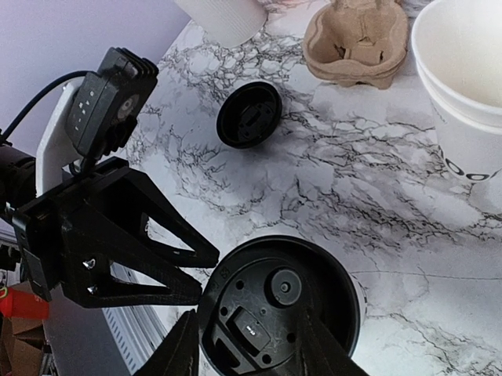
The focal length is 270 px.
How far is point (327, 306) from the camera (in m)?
0.106
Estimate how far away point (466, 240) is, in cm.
15.9
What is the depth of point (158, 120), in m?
0.495
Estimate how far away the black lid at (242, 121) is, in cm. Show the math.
Real size ≈ 8.9 cm
Edge pixels: (223, 141), (276, 89)
Size in pixels = √((276 - 223)² + (141 - 89)²) = 74 px
Distance = focal length × real size / size in pixels = 270 × 8.9 / 74 = 32.5 cm
